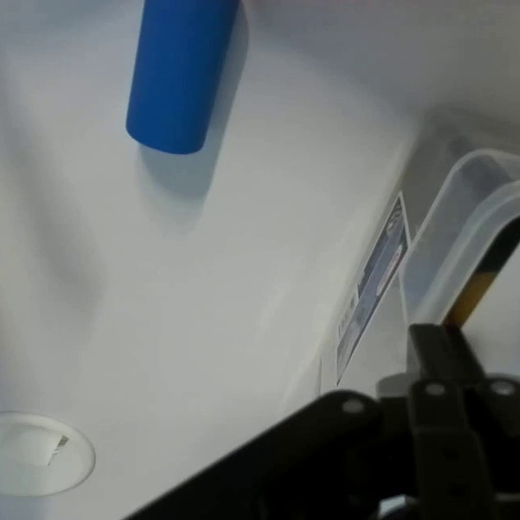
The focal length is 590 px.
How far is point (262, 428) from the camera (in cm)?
37.8
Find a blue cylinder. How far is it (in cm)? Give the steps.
Pixel: (188, 25)
Endpoints: (135, 65), (219, 79)
Apparent size = √((219 - 135)² + (79 - 65)²) = 85 px
Physical size ≈ 2.9 cm
Depth = focal length × physical size / apparent size = 590 × 2.9 / 85 = 20.1 cm
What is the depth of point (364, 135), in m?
0.259
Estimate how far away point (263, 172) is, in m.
0.264
